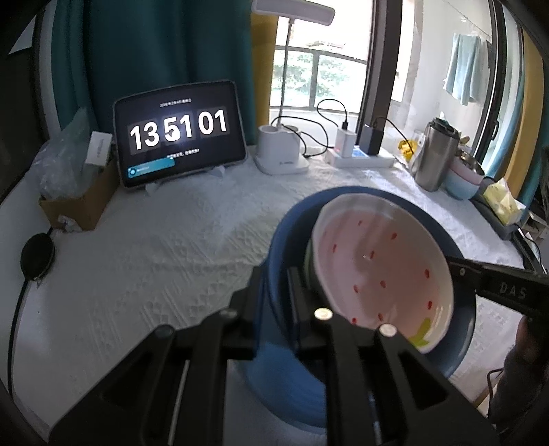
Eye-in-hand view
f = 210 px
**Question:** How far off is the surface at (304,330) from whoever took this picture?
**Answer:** ~7.3 centimeters

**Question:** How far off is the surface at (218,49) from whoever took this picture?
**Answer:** ~28.3 centimeters

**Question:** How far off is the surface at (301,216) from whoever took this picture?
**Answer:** ~14.2 centimeters

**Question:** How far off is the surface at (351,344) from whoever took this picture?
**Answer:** ~6.0 centimeters

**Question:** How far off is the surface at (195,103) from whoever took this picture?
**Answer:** ~32.5 centimeters

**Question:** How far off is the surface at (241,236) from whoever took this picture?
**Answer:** ~26.3 centimeters

